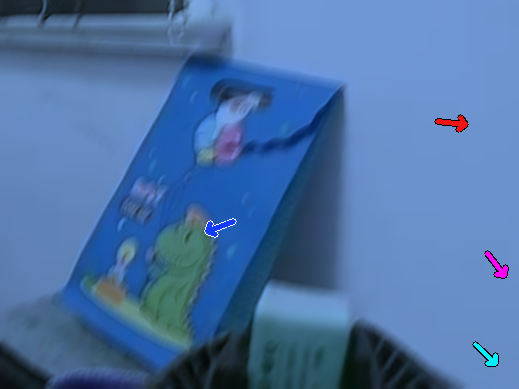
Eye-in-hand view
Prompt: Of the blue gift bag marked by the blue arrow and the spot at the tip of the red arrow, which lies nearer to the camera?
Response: The spot at the tip of the red arrow

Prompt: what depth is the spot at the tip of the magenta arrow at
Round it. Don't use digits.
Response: Forty-six centimetres

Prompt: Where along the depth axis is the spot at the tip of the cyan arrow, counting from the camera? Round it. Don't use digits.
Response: Forty-seven centimetres

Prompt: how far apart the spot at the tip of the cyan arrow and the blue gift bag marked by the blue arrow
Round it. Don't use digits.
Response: Twenty-five centimetres

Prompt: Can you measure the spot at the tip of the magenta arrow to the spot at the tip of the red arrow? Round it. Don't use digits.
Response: Eleven centimetres

